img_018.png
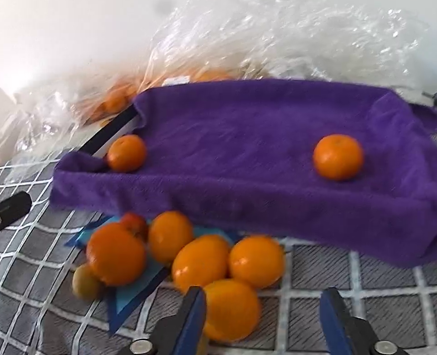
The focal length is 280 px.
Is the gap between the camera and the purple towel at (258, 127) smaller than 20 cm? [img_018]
No

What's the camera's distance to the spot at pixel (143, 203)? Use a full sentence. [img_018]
Measured from the camera, the spot at pixel (143, 203) is 21.1 cm away.

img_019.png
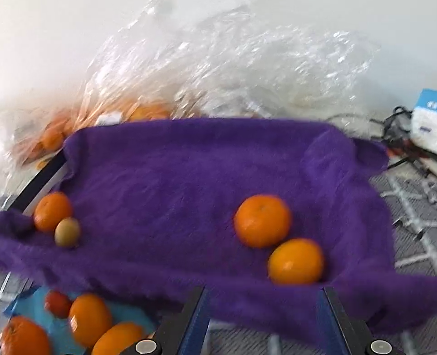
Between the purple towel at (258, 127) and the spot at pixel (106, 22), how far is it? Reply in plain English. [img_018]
Straight-line distance, the spot at pixel (106, 22) to the purple towel at (258, 127): 42.8 cm.

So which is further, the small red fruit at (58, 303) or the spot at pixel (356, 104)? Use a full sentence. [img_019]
When the small red fruit at (58, 303) and the spot at pixel (356, 104) are compared by camera distance, the farther is the spot at pixel (356, 104).

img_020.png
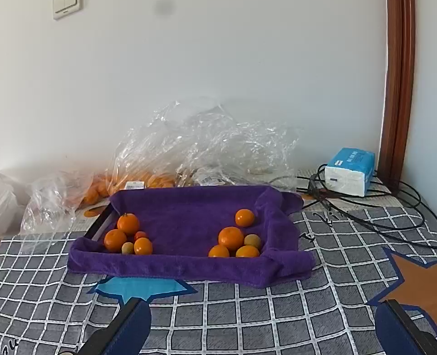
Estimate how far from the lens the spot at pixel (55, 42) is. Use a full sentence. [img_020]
The spot at pixel (55, 42) lies at roughly 59.0 cm from the camera.

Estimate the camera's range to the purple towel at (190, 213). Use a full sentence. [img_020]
The camera sees the purple towel at (190, 213) at a depth of 53.1 cm.

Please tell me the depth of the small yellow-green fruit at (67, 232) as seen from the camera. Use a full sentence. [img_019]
Measured from the camera, the small yellow-green fruit at (67, 232) is 21.6 cm away.

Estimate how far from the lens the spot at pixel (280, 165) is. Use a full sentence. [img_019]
Relative to the camera, the spot at pixel (280, 165) sits at a depth of 27.9 cm.

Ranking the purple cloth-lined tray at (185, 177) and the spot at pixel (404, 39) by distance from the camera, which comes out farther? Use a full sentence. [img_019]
When the purple cloth-lined tray at (185, 177) and the spot at pixel (404, 39) are compared by camera distance, the farther is the spot at pixel (404, 39).

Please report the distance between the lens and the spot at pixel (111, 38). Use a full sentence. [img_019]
From where the picture was taken, the spot at pixel (111, 38) is about 36.2 cm away.

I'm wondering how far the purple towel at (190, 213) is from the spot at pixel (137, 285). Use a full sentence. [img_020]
The distance separating the spot at pixel (137, 285) and the purple towel at (190, 213) is roughly 18.6 cm.

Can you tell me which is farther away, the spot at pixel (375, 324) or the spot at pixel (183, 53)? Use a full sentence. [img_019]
Comparing the spot at pixel (183, 53) and the spot at pixel (375, 324), the more distant object is the spot at pixel (183, 53).

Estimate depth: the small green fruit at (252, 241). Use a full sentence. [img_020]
The small green fruit at (252, 241) lies at roughly 40.7 cm from the camera.

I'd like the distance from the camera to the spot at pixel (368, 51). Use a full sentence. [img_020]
The camera sees the spot at pixel (368, 51) at a depth of 56.9 cm.

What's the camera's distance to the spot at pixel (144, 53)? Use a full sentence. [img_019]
The camera depth at the spot at pixel (144, 53) is 38.7 cm.

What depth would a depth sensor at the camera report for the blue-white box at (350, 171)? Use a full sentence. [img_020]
The depth of the blue-white box at (350, 171) is 52.0 cm.

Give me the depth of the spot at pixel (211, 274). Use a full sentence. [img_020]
The spot at pixel (211, 274) sits 37.1 cm from the camera.

